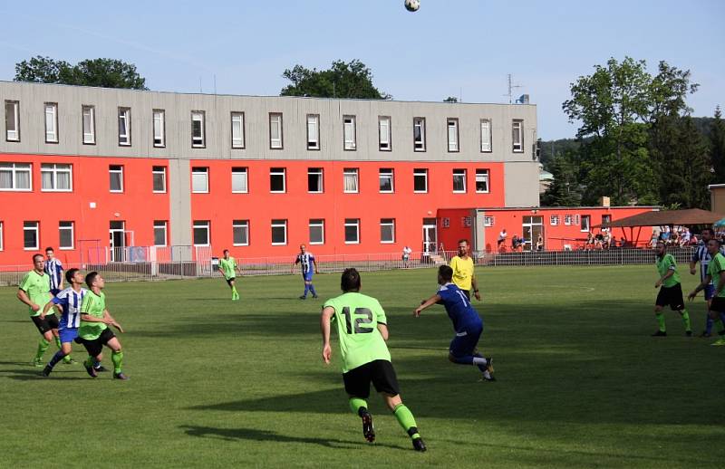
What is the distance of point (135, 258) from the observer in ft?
214

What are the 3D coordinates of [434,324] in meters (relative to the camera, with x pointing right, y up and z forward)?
(1.74, -2.18, 26.25)

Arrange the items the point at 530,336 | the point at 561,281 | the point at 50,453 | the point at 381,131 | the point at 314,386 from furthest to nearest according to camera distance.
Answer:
the point at 381,131, the point at 561,281, the point at 530,336, the point at 314,386, the point at 50,453

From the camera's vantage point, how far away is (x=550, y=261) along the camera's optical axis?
68.9 metres

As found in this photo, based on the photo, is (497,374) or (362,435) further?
(497,374)

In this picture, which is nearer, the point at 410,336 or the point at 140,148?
the point at 410,336

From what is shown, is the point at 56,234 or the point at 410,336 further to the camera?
the point at 56,234

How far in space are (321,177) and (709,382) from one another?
208 feet

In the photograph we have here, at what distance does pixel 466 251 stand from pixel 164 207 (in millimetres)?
51508

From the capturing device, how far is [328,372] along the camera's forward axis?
1706 centimetres

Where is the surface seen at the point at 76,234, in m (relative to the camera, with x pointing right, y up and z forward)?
(-17.89, -0.03, 67.88)

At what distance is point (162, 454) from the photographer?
34.7 ft

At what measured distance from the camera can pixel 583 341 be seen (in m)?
21.0

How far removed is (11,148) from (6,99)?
9.61ft

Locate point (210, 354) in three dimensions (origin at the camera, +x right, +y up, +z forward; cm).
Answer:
(-283, -224, 2023)

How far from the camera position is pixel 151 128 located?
7081 centimetres

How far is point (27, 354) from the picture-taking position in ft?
69.4

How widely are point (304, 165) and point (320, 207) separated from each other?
10.6 feet

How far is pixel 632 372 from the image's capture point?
631 inches

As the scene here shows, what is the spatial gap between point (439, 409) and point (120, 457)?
13.9 feet

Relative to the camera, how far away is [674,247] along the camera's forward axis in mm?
63875

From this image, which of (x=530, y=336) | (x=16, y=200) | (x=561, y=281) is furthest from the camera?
(x=16, y=200)

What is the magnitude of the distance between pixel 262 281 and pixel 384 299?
21554mm
